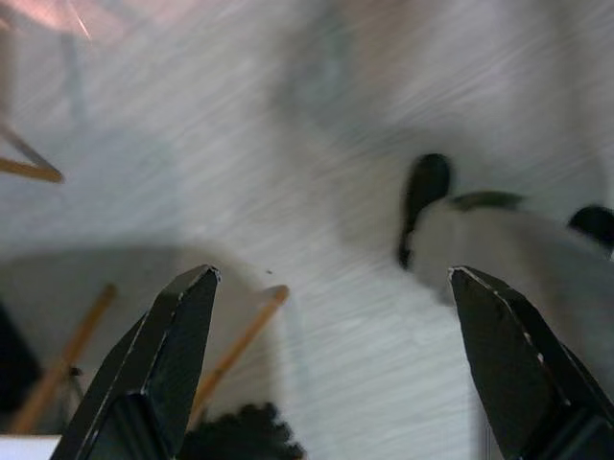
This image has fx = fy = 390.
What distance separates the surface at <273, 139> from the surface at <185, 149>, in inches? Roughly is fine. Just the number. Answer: 6
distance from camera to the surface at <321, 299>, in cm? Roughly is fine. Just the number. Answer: 68
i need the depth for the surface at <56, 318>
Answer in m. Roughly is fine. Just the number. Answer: 0.85
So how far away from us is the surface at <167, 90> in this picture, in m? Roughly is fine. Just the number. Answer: 0.64
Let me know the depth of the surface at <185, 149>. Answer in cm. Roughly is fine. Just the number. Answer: 66
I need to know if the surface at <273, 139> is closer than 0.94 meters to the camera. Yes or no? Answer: yes
